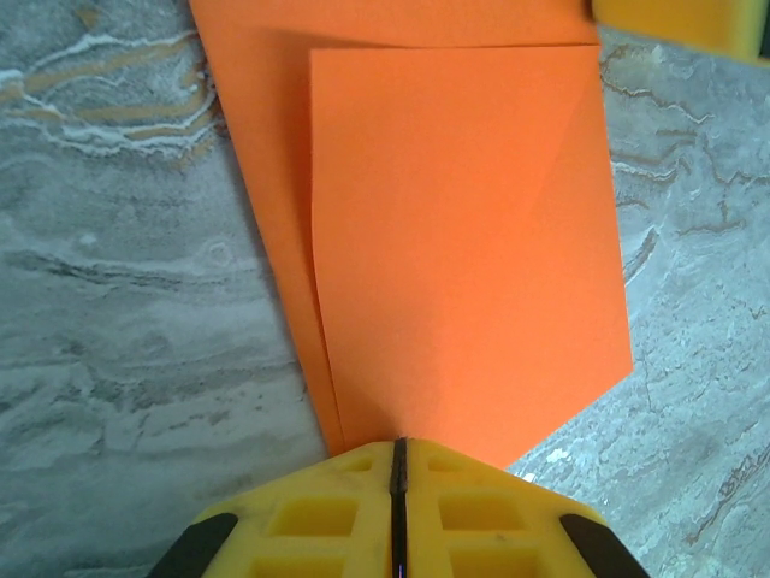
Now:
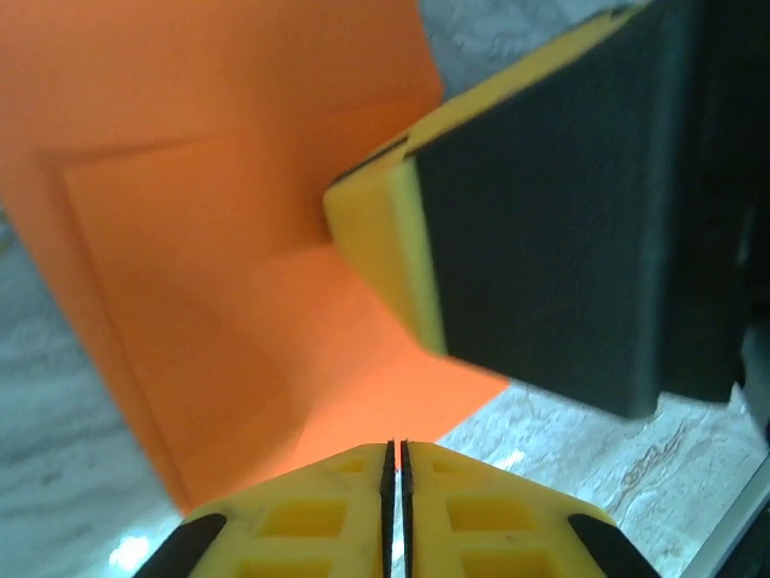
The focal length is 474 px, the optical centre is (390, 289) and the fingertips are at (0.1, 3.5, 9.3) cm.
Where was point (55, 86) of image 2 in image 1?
out of view
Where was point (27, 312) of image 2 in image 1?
[216, 227]
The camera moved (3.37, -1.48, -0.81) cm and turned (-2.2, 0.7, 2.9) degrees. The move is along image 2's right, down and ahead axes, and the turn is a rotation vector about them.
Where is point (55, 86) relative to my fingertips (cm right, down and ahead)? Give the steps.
Same point in image 1: out of view, so can't triangulate
Depth ≈ 7.7 cm
Right of the camera ≈ -5.6 cm
Down from the camera ≈ -3.4 cm
From the fingertips = (right, down, depth) − fingertips = (-5.6, -3.4, 7.7) − (0.1, 3.5, 9.3) = (-5.7, -6.9, -1.6) cm
Between the fingers? no
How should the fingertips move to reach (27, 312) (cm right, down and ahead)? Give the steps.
Same point in image 1: (216, 227)
Lens distortion: small
With the camera's turn undone = (216, 227) rotated by (2.2, -0.7, -2.9) degrees = (205, 217)
Parallax in x = 205 − 27 = 178 px
Pixels from centre = 205 − 390 = -185 px
Depth = (focal length × move right − pixels from centre × move ahead) / parallax = (474 × 3.37 − (-185) × (-0.81)) / 178 = (1597.38 − 149.85) / 178 = 1447.53 / 178 = 8.1 cm
Right of the camera ≈ -6.4 cm
Down from the camera ≈ 0.4 cm
From the fingertips = (right, down, depth) − fingertips = (-6.4, 0.4, 8.1) − (0.1, 3.5, 9.3) = (-6.5, -3.1, -1.2) cm
Between the fingers? no
